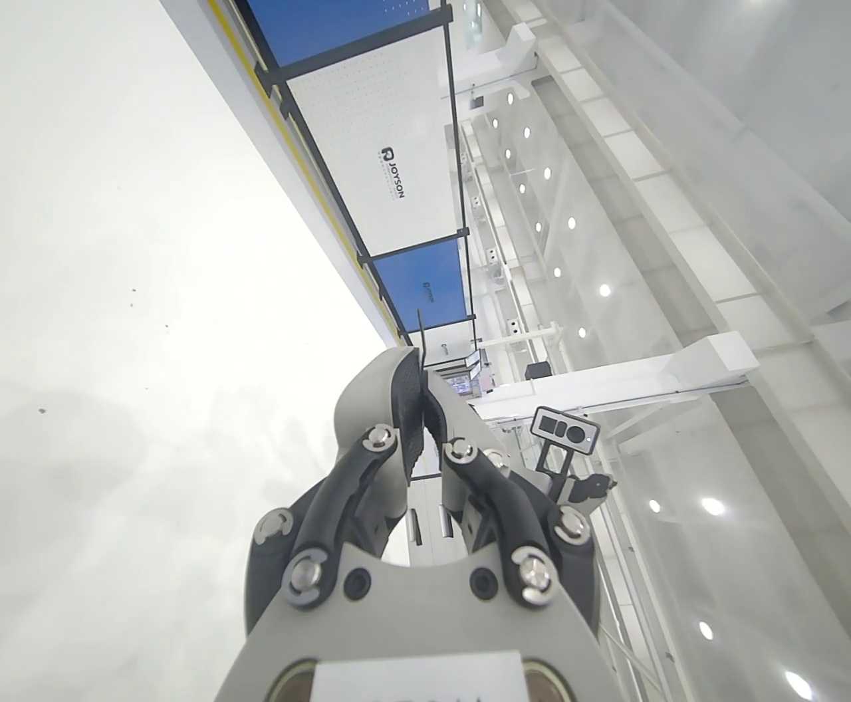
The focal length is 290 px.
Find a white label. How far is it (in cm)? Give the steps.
Pixel: (465, 676)
Edges: (314, 676), (523, 676)
Size in the image = 523 − 314 = 209 px
Actual size ≈ 3.4 cm
Distance from the camera = focal length × actual size / size in the image = 290 × 3.4 / 209 = 4.7 cm
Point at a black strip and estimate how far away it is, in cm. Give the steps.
Pixel: (439, 18)
Edges: (270, 81), (451, 12)
Size in the image = √((451 − 270)² + (81 − 12)²) = 194 px
Actual size ≈ 85.4 cm
Distance from the camera = focal length × actual size / size in the image = 290 × 85.4 / 194 = 127.7 cm
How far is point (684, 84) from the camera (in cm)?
299.3
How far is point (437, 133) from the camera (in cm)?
155.5
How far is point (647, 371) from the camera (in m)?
2.873
